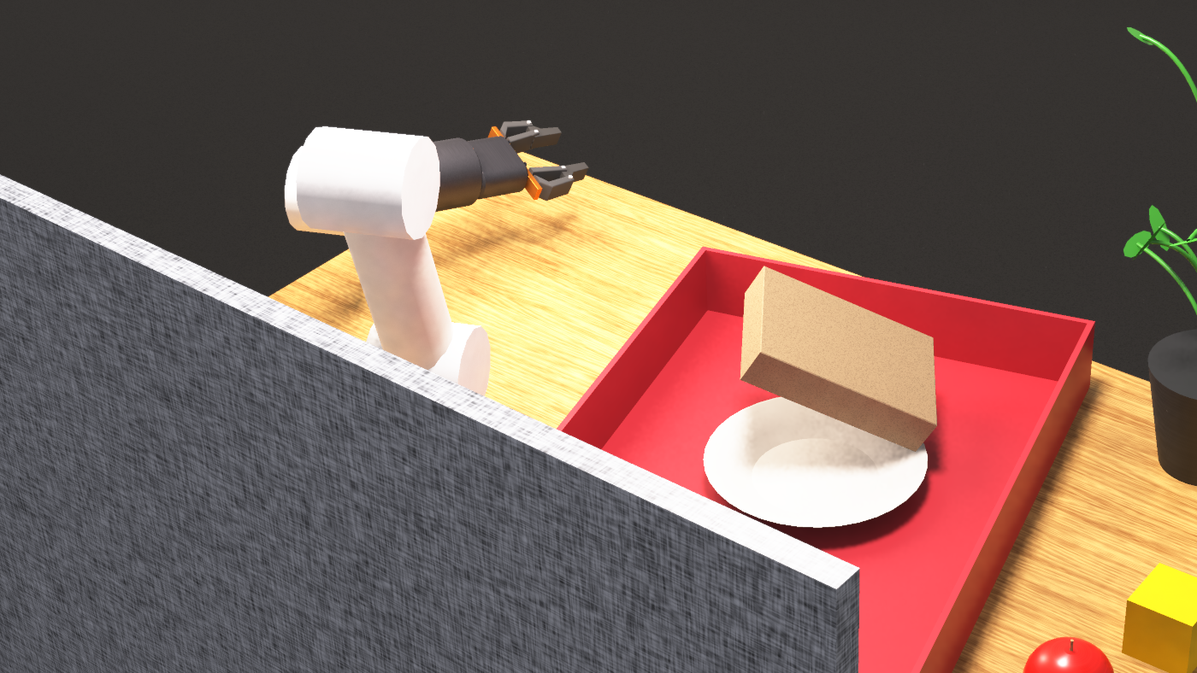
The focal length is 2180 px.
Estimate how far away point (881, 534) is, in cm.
191.0
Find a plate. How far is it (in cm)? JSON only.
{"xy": [808, 466], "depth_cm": 199.1}
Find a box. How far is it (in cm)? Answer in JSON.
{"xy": [839, 359], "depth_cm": 194.9}
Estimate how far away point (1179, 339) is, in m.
1.956
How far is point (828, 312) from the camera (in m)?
1.990
